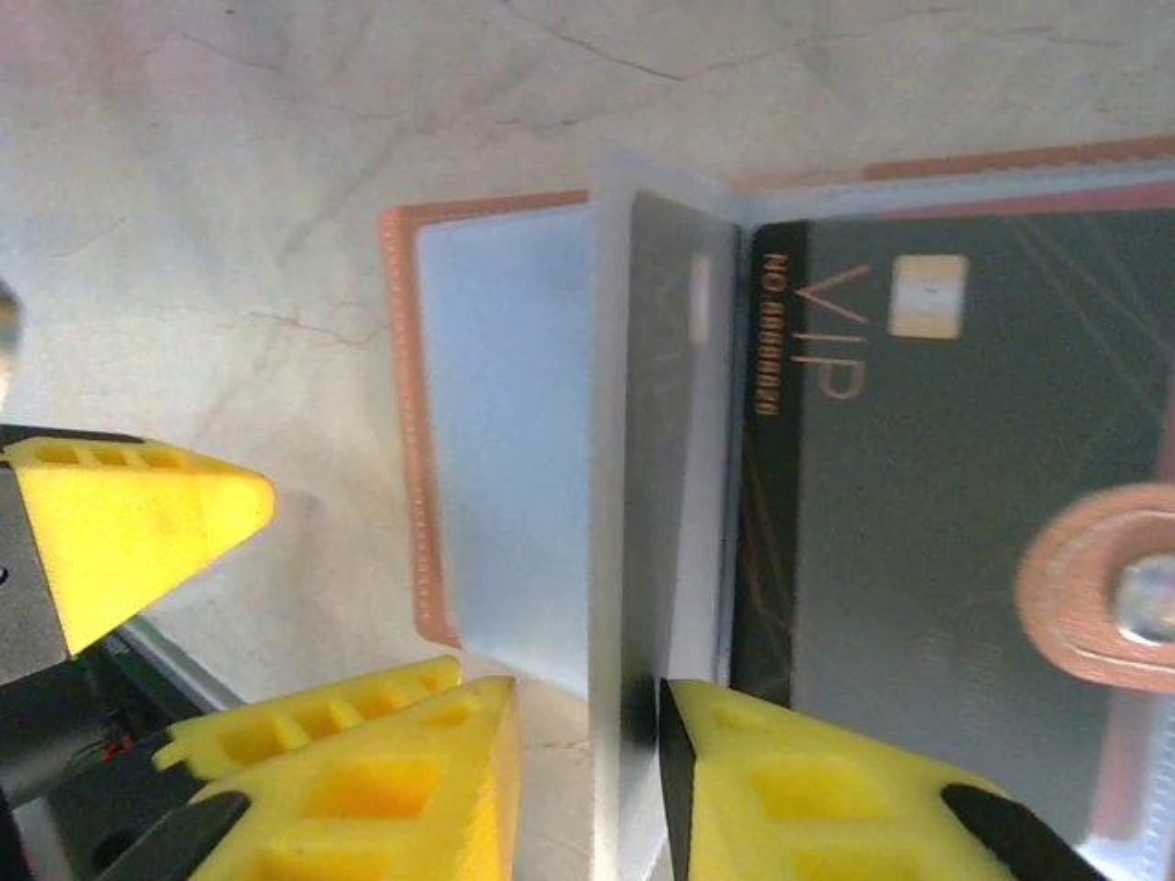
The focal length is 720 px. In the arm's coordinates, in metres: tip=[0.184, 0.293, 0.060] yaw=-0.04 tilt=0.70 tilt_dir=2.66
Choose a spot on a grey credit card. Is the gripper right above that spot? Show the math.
Grey credit card: pixel (665, 459)
Going straight down, the gripper lands at: (604, 704)
Gap right in the picture ≈ 0.002 m
Gap up in the picture ≈ 0.031 m
Picture right, in the arm's axes = (cos(yaw), sin(yaw)) = (cos(-0.04), sin(-0.04)) = (0.999, -0.040)
Picture up, in the arm's axes = (-sin(yaw), cos(yaw)) = (0.040, 0.999)
Move = gap right · picture right + gap up · picture up = 0.002 · (0.999, -0.040) + 0.031 · (0.040, 0.999) = (0.003, 0.031) m
New position = tip + move = (0.184, 0.293) + (0.003, 0.031) = (0.187, 0.324) m
Distance to move = √(0.003² + 0.031²) = 0.031 m
Lined up (within 0.02 m)? 0.031 ≥ 0.02, so no
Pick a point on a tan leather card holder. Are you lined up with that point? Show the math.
Tan leather card holder: pixel (412, 459)
Going straight down, the gripper lands at: (604, 704)
Gap right in the picture ≈ -0.096 m
Gap up in the picture ≈ 0.014 m
Picture right, in the arm's axes = (cos(yaw), sin(yaw)) = (cos(-0.04), sin(-0.04)) = (0.999, -0.040)
Picture up, in the arm's axes = (-sin(yaw), cos(yaw)) = (0.040, 0.999)
Move = gap right · picture right + gap up · picture up = -0.096 · (0.999, -0.040) + 0.014 · (0.040, 0.999) = (-0.095, 0.018) m
New position = tip + move = (0.184, 0.293) + (-0.095, 0.018) = (0.089, 0.311) m
Distance to move = √((-0.095)² + 0.018²) = 0.097 m
Lined up (within 0.02 m)? 0.097 ≥ 0.02, so no
